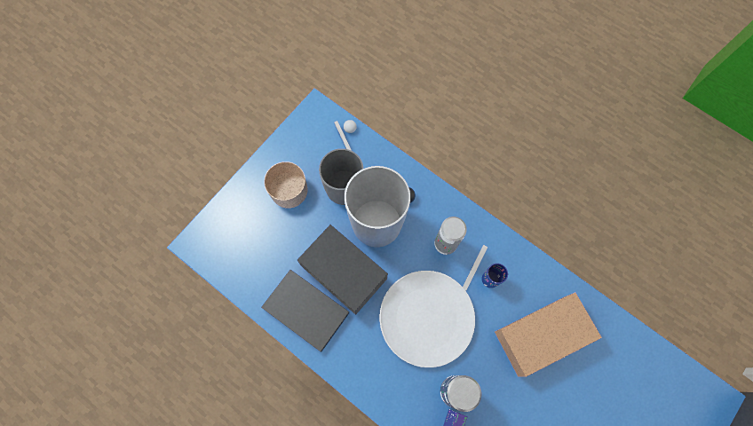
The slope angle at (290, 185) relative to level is 0°.
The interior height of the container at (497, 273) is 7.3 cm.
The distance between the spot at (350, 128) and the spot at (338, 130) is 2.9 cm.
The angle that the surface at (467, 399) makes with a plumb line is 90°.
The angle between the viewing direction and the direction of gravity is 17°.
